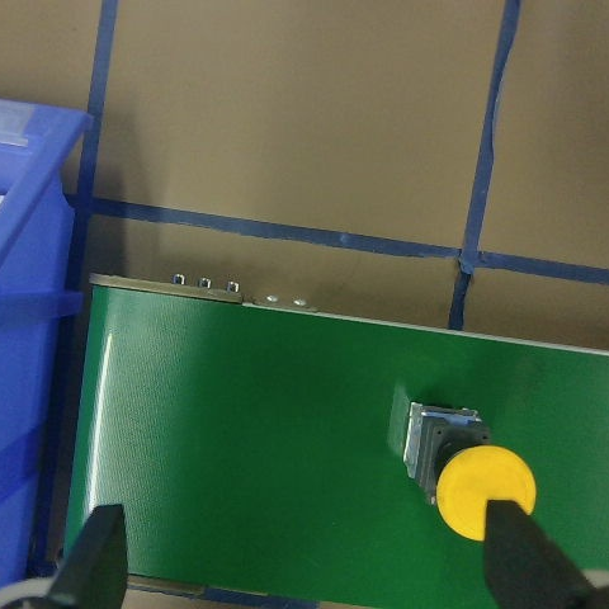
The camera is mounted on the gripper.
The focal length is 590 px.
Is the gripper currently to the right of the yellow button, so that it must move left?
No
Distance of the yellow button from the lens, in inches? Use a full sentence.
The yellow button sits 9.4 inches from the camera.
